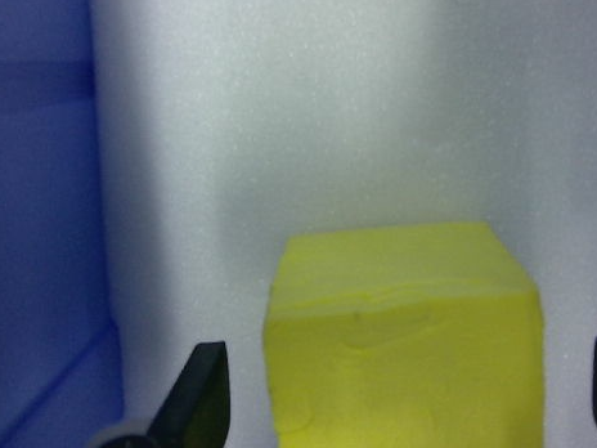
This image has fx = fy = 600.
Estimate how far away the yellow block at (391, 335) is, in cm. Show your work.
True span ≈ 6.0 cm
Opposite edges: (264, 335), (541, 335)
Span in pixels = 541 − 264 = 277 px
Distance = focal length × true span / span in pixels = 600 × 6.0 / 277 = 13.0 cm
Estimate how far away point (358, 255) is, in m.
0.165
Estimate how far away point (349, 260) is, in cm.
16.1
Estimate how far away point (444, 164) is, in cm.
18.5
